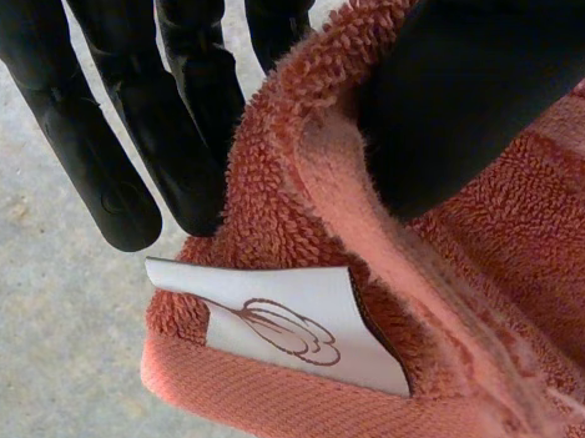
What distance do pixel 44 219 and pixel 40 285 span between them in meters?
0.076

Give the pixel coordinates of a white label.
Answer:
(286, 331)

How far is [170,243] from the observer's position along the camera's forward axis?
0.585 meters

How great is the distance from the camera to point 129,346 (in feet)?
1.862

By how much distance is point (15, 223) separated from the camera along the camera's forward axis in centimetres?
53.4

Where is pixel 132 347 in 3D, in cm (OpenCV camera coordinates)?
(-19.1, 15.4, 56.9)

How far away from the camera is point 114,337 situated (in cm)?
56.2

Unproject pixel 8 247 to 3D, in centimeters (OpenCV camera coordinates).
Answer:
(-32.1, 3.2, 53.0)

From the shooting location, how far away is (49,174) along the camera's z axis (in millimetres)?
547

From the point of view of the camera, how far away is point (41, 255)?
54.1 centimetres

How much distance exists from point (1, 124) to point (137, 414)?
0.373 metres

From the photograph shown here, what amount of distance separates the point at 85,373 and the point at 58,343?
0.048 metres

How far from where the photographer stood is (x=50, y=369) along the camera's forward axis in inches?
21.19

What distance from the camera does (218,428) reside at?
23.54 inches
